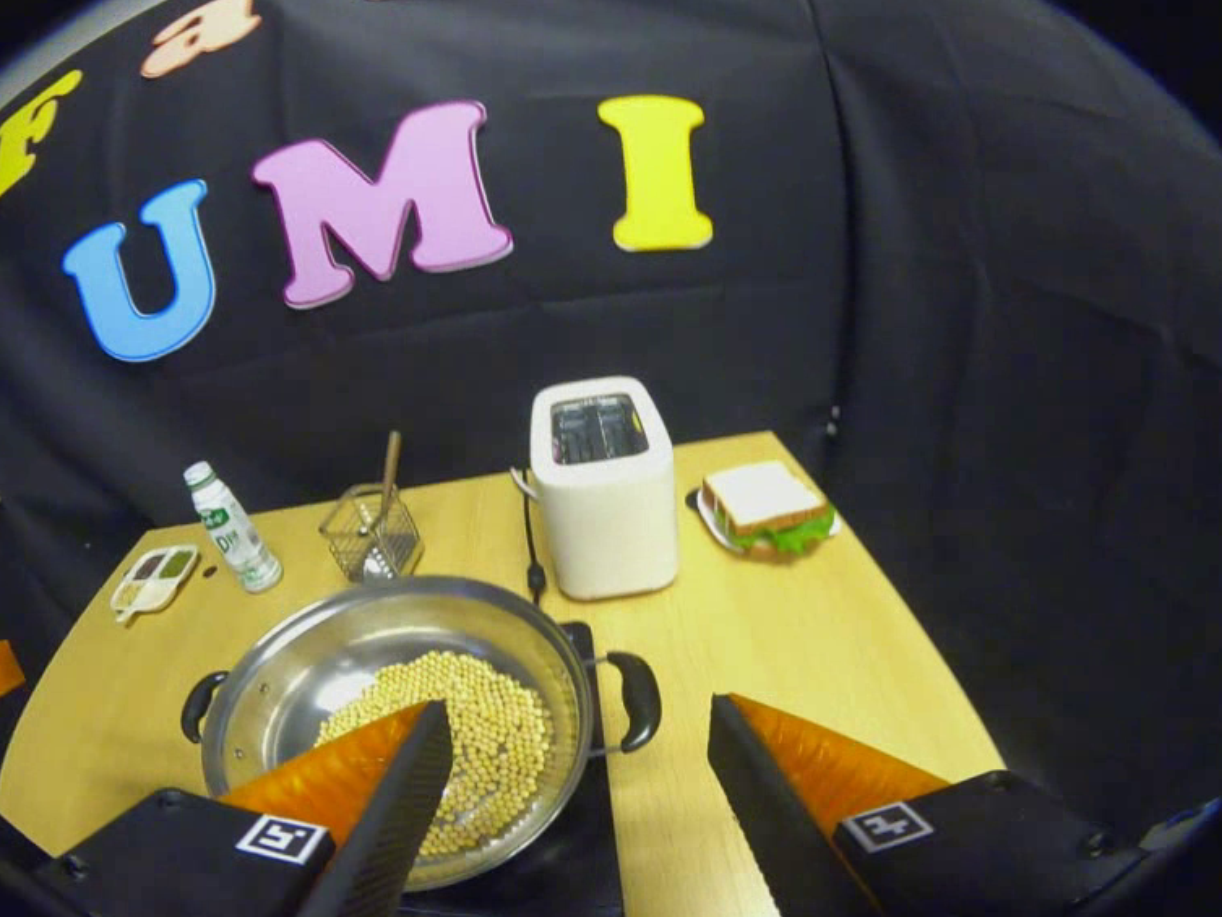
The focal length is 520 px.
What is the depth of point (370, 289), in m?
0.704
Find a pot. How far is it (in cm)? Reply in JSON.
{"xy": [255, 711], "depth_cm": 31.7}
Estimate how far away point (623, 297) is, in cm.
77.3
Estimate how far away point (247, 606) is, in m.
0.591
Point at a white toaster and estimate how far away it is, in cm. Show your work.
Position in the image: (602, 468)
Opposite edges: (536, 497), (674, 477)
Span in the image = sqrt((674 - 536)^2 + (497 - 477)^2) = 139 px
Physical span: about 11.9 cm
Depth = focal length * physical span / span in the image = 520 * 11.9 / 139 = 44.5 cm
